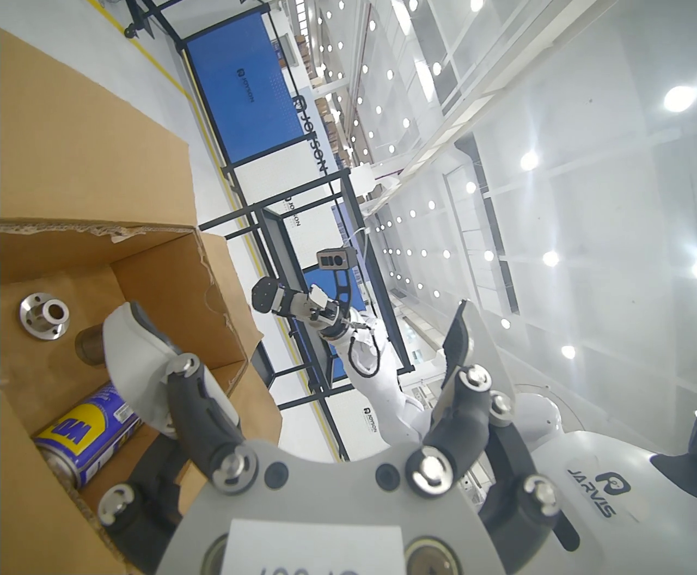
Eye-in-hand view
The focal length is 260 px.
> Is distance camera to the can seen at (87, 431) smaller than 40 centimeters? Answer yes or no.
Yes.
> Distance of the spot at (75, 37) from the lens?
123.4 centimeters.
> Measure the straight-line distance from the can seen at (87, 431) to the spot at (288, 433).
227.4 centimeters.
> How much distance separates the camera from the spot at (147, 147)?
28.8 centimeters.
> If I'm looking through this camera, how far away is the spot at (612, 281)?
340.4 centimeters.
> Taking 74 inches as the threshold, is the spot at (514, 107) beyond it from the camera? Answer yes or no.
Yes.
